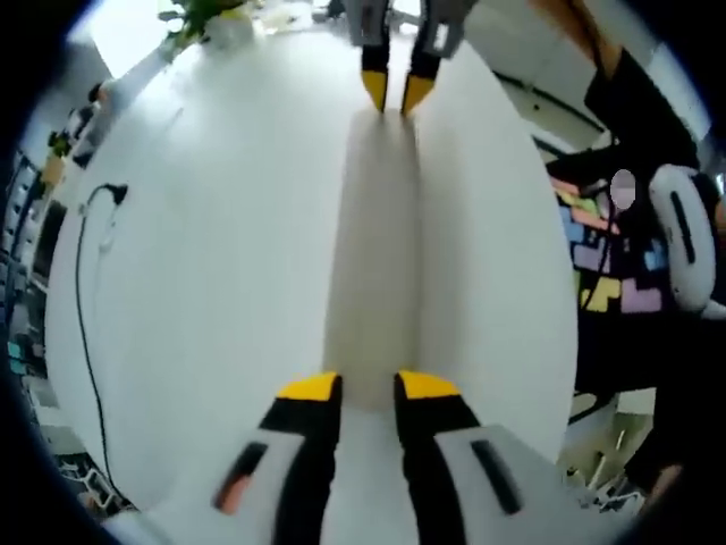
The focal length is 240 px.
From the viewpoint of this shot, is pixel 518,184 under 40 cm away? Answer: Yes
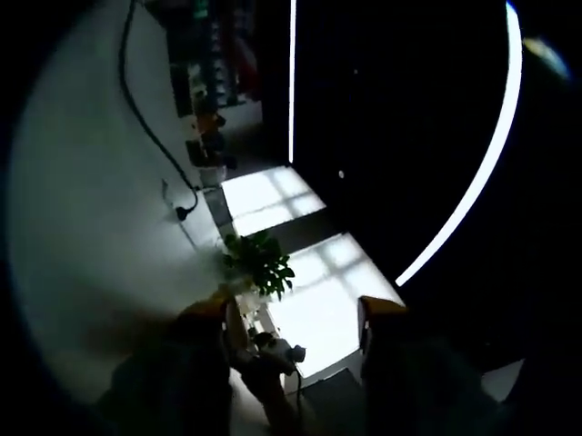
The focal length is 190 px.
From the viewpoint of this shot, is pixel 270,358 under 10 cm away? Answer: No
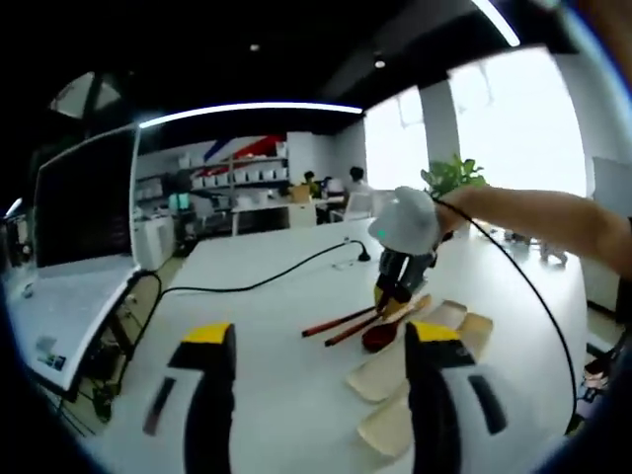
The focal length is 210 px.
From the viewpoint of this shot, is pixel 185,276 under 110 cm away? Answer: Yes
